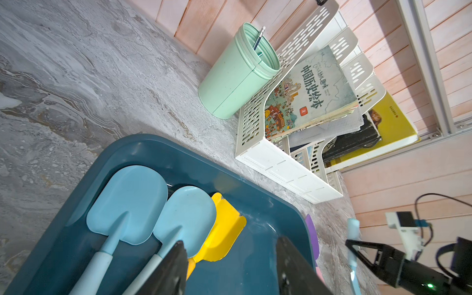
The arm's lateral step to align the jaws with the dark teal storage box located at [244, 272] is 0.8 inches to the right.
Compared with the fingertips, the yellow shovel located at [230, 223] sits off to the side by 0.1 inches to the left.
In the pointing direction, the distance still to close between the jaws and the dark teal storage box located at [244, 272] is 3.8 inches.
From the wrist cam's viewpoint, getting the tool on the dark teal storage box located at [244, 272] means going down.
Only counting the approach direction, the yellow shovel located at [230, 223] is forward of the fingertip plane by 5.2 inches.
